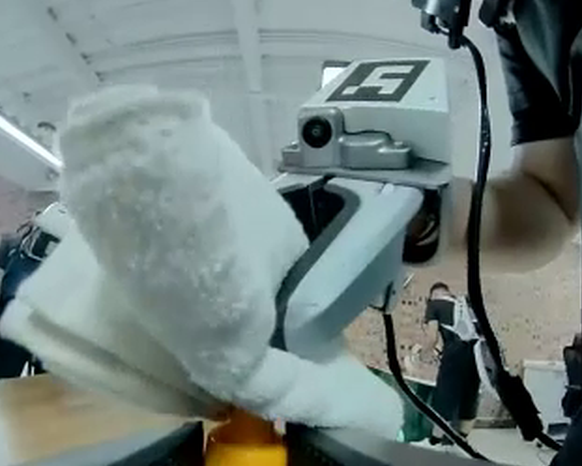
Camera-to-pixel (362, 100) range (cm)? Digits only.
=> 16.7
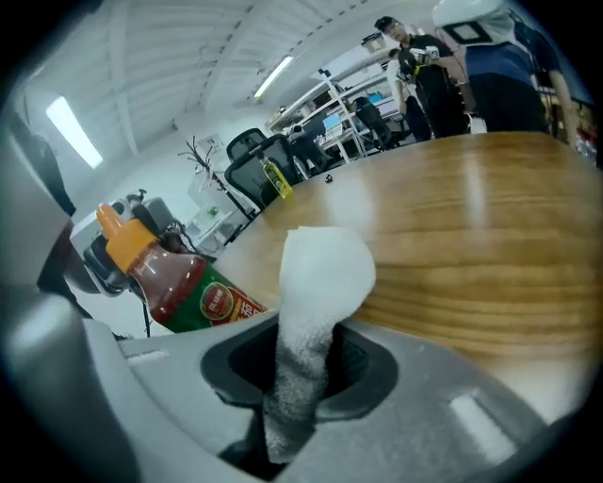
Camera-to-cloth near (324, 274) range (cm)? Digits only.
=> 8.4
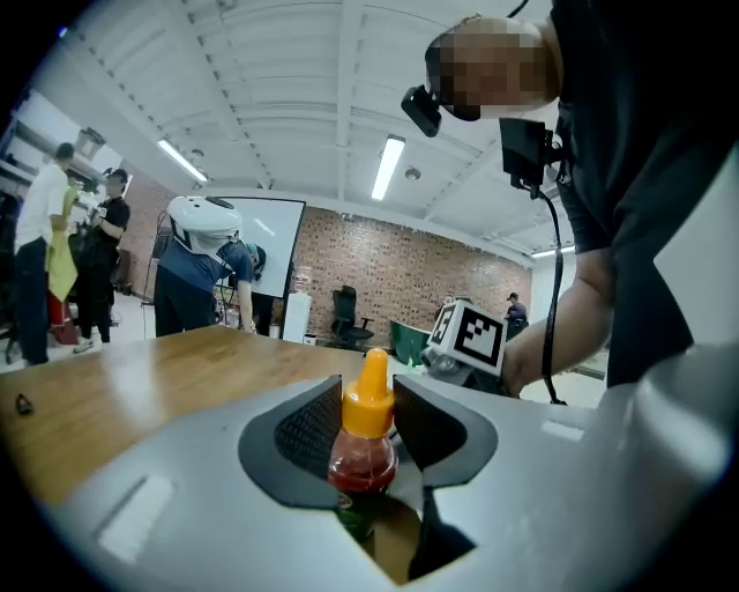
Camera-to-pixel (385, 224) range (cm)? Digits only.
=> 347.0
